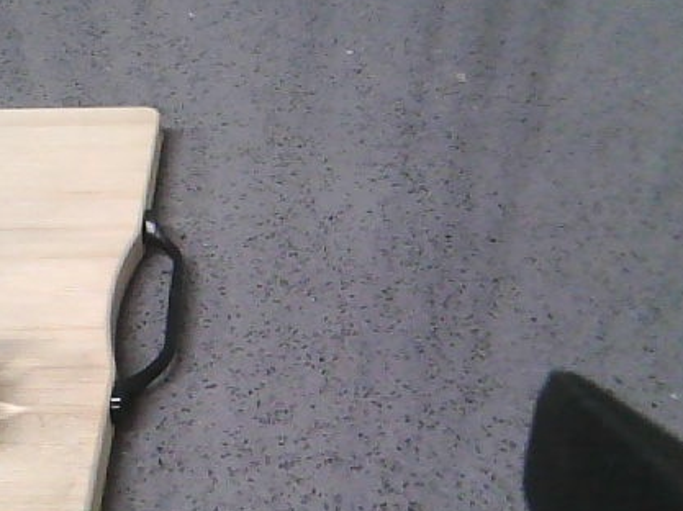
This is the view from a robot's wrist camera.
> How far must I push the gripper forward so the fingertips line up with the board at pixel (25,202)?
The board at pixel (25,202) is 0.271 m ahead.
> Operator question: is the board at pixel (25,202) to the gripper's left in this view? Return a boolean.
true
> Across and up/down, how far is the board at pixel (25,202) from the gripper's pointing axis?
The gripper should go 0.108 m to the left and 0.061 m down.
